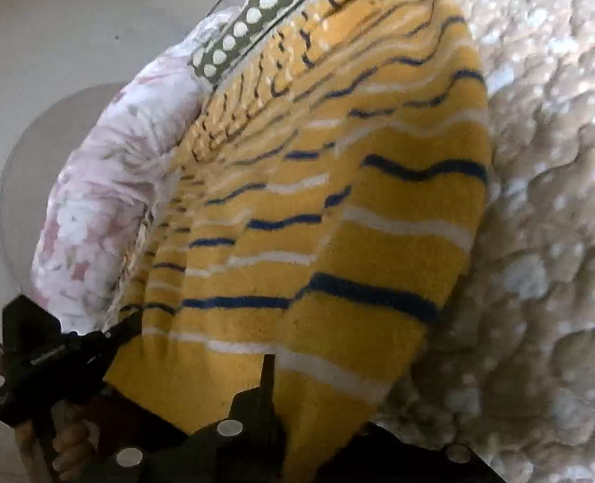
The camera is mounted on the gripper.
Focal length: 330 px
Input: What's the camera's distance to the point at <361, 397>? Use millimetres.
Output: 75 millimetres
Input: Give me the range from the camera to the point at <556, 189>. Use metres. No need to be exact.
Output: 0.07 metres
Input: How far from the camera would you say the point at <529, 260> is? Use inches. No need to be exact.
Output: 3 inches
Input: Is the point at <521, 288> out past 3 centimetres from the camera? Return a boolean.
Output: true
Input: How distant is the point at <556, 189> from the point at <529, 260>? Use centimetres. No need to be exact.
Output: 2 centimetres
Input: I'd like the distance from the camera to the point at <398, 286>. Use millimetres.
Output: 79 millimetres
